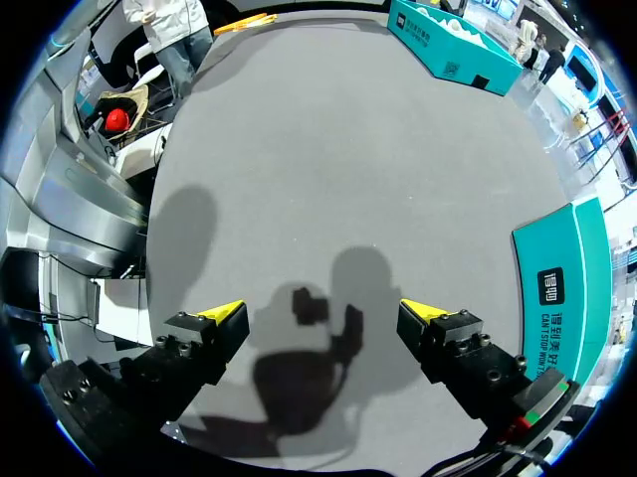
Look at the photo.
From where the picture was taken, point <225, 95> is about 34.9cm away.
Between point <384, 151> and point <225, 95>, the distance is 34.7cm.
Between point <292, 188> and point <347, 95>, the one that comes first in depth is point <292, 188>.
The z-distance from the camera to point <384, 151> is 29.6cm.
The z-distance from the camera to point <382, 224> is 26.5cm.
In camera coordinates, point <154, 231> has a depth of 27.0cm.
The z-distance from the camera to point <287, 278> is 24.9cm.
